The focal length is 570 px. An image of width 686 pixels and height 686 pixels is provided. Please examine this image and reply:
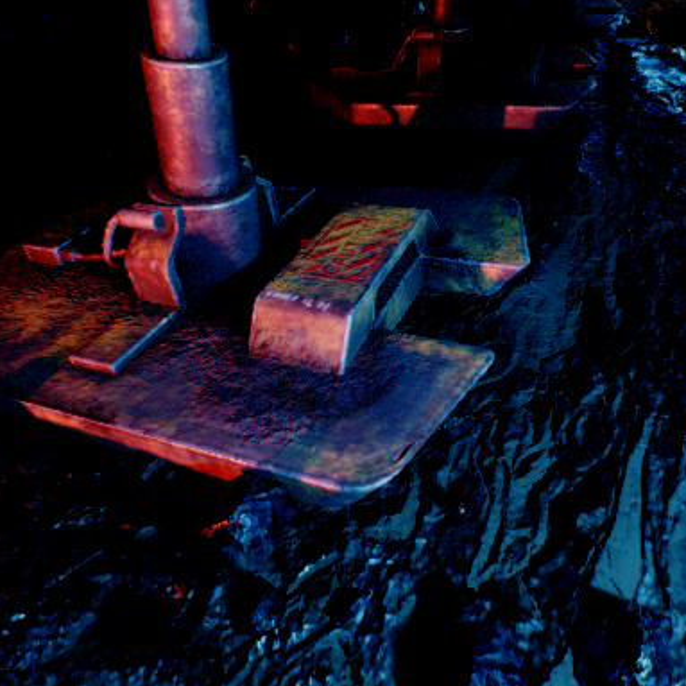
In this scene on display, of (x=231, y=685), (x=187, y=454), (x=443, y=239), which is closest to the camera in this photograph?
(x=231, y=685)

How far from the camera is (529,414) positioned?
1696mm

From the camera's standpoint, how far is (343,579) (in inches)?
54.4

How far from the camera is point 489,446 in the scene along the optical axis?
5.32ft

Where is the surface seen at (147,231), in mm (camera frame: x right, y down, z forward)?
(-667, -395, 2081)

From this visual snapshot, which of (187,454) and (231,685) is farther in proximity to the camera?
(187,454)

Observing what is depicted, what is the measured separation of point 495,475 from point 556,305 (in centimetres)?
89

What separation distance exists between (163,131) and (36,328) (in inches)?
33.3

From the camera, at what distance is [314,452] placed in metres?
1.54

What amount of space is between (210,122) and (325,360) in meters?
0.88

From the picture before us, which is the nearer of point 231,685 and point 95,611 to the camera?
point 231,685

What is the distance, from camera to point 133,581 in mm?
1446

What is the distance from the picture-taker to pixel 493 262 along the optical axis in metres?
2.12

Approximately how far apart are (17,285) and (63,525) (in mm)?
1281

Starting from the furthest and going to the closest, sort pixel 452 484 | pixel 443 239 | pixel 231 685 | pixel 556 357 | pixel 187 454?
pixel 443 239 → pixel 556 357 → pixel 187 454 → pixel 452 484 → pixel 231 685

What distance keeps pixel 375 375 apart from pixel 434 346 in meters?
0.22

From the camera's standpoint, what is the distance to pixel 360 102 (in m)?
3.92

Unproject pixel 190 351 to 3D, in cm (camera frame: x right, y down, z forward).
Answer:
(-48, 2, 196)

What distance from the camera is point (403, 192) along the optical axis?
2704 millimetres

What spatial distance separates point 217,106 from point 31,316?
1052mm

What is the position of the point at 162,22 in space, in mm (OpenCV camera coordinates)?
(-532, -962, 1729)

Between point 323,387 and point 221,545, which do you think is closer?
point 221,545

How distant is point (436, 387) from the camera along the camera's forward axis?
65.2 inches
